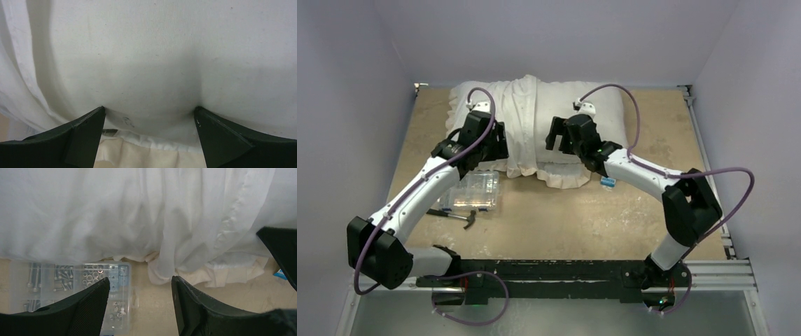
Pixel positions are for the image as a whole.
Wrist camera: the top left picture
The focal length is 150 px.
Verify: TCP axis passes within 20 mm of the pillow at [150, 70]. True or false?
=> False.
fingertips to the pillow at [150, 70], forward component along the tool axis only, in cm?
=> 1.0 cm.
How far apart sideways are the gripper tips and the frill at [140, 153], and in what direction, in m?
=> Left by 0.016 m.
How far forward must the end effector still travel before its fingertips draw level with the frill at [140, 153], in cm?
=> 0.7 cm.
